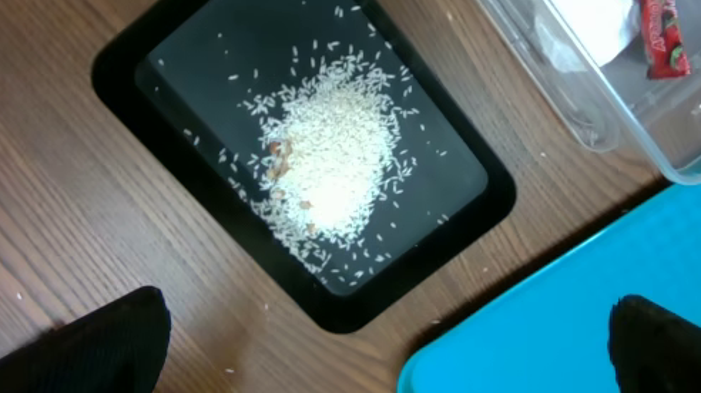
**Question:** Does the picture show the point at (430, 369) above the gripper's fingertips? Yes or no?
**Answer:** no

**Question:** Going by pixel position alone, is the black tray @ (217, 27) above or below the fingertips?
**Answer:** above

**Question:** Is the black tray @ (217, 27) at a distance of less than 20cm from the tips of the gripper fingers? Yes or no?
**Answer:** no

